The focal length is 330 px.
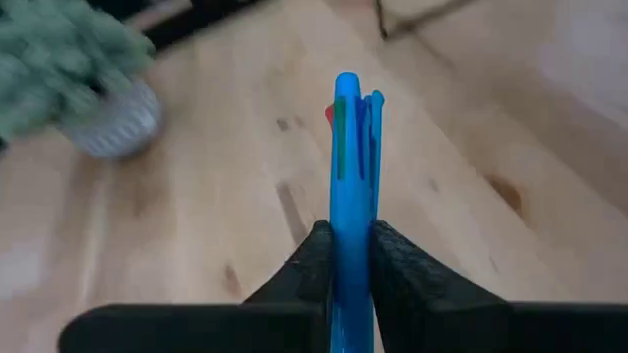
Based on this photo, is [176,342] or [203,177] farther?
[203,177]

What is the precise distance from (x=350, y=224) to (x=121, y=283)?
0.23m

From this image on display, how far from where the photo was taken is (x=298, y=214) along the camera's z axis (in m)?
0.24

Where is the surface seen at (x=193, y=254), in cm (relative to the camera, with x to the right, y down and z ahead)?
(-9.2, 6.0, 24.8)

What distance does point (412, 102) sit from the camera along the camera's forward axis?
0.27 meters

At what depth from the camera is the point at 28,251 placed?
317mm

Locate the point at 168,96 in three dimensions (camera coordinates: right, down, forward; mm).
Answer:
(-180, -99, 401)

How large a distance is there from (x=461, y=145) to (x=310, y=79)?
0.17m

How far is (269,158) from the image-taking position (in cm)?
28.3

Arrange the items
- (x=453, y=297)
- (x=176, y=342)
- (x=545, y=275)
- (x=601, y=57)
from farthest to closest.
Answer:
(x=601, y=57) > (x=545, y=275) > (x=453, y=297) > (x=176, y=342)

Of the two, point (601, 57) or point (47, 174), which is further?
point (47, 174)

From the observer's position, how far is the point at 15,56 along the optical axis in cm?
26.1

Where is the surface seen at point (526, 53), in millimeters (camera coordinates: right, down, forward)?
(174, -101, 261)

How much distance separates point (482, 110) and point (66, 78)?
1.089ft

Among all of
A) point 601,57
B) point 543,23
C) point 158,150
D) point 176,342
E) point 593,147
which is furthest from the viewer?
point 158,150

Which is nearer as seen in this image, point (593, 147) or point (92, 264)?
point (593, 147)

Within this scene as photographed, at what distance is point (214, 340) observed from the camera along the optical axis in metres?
0.04

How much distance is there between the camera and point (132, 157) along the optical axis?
1.150ft

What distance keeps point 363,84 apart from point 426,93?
0.195ft

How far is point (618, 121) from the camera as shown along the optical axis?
204 mm

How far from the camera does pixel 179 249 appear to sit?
0.26 metres

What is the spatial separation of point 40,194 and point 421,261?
17.70 inches

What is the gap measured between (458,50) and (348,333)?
0.916ft
